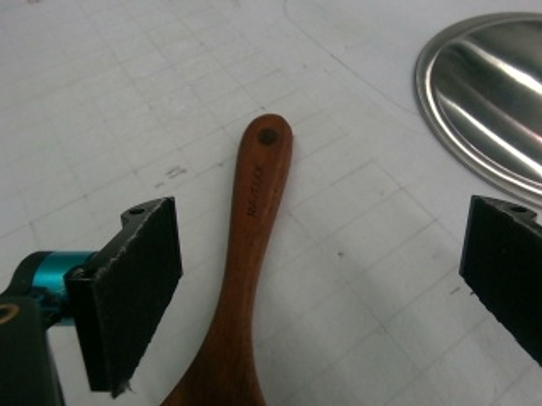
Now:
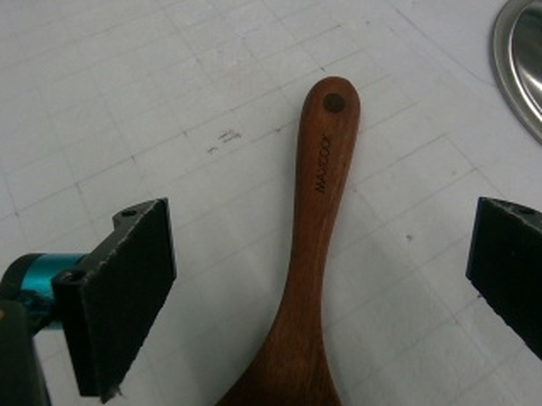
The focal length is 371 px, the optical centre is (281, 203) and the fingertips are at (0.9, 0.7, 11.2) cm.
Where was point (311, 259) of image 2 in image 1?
[240, 277]
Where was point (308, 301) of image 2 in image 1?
[237, 316]
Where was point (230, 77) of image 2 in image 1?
[178, 120]
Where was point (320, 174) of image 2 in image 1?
[252, 200]
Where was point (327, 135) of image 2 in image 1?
[259, 164]
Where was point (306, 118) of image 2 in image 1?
[242, 151]
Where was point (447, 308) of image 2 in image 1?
[376, 318]
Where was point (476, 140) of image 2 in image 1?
[402, 162]
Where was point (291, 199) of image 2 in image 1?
[230, 225]
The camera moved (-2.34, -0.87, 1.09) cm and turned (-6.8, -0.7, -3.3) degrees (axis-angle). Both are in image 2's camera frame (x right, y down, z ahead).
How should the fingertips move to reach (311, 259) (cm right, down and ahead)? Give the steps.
In image 1: (240, 277)
Lens distortion: small
With the camera's turn undone = (240, 277) rotated by (6.8, 0.7, 3.3) degrees = (242, 230)
Shift in x = 242 - 311 = -69 px
Pixels from centre = 242 - 281 = -39 px
Depth = (focal length * move right - pixels from centre * move ahead) / shift = (371 * (-2.34) - (-39) * 1.09) / (-69) = (-868.14 - (-42.51)) / (-69) = -825.63 / (-69) = 12.0 cm
Right of the camera = (x - centre x) * depth / focal length = (311 - 281) * 12.0 / 371 = 1.0 cm
Down from the camera = (y - centre y) * depth / focal length = (259 - 203) * 12.0 / 371 = 1.8 cm
From the fingertips = (right, down, depth) - fingertips = (1.0, 1.8, 12.0) - (0.9, 0.7, 11.2) = (0.1, 1.1, 0.8) cm
Would closing now pinch that exact spot? maybe
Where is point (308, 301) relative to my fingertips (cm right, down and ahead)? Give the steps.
In image 1: (237, 316)
Lens distortion: small
With the camera's turn undone = (237, 316) rotated by (6.8, 0.7, 3.3) degrees = (238, 267)
Shift in x = 238 - 308 = -70 px
Pixels from centre = 238 - 281 = -43 px
Depth = (focal length * move right - pixels from centre * move ahead) / shift = (371 * (-2.34) - (-43) * 1.09) / (-70) = (-868.14 - (-46.87)) / (-70) = -821.27 / (-70) = 11.7 cm
Right of the camera = (x - centre x) * depth / focal length = (308 - 281) * 11.7 / 371 = 0.9 cm
Down from the camera = (y - centre y) * depth / focal length = (301 - 203) * 11.7 / 371 = 3.1 cm
From the fingertips = (right, down, depth) - fingertips = (0.9, 3.1, 11.7) - (0.9, 0.7, 11.2) = (0.0, 2.4, 0.5) cm
Would closing now pinch that exact spot? no
